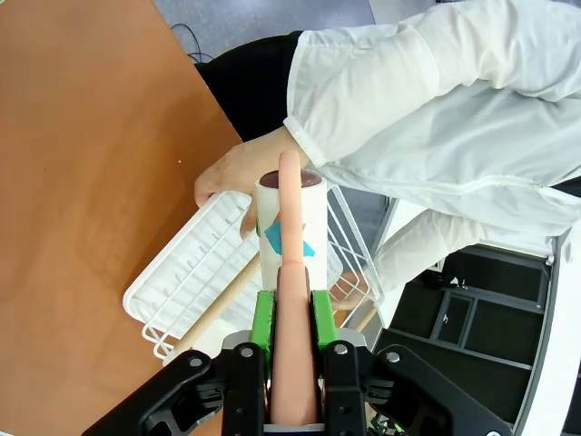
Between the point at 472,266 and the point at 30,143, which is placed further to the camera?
the point at 472,266

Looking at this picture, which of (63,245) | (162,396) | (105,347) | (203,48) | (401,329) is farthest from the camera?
(401,329)

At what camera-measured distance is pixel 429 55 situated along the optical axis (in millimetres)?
314

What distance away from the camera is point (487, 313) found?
4.27 m

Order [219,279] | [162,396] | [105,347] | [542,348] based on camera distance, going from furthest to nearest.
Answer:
[542,348], [219,279], [105,347], [162,396]

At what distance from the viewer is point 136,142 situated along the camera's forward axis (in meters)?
0.39

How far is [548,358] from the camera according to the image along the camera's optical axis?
3154 millimetres

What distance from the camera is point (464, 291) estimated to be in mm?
4670

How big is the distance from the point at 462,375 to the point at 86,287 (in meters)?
4.93

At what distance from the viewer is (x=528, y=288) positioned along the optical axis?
13.560 ft

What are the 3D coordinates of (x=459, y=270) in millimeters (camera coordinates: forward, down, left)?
(4914, 780, -2808)

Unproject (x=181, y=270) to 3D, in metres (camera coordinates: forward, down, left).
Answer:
(0.490, 0.073, 0.169)

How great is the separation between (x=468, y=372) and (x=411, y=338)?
1.07 meters

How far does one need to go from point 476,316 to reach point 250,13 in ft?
16.02

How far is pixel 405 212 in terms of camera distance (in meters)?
1.36

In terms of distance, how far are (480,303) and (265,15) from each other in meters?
4.84

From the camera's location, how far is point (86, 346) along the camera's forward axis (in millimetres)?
367

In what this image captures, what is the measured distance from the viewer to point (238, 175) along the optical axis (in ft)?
1.26

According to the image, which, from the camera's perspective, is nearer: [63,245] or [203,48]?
[63,245]

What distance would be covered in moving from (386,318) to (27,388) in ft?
4.79

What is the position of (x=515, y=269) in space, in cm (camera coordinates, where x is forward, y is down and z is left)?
(443.3, 75.1, -365.3)

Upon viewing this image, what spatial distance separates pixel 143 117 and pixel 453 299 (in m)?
5.30

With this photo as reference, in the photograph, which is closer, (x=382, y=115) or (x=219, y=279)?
(x=382, y=115)
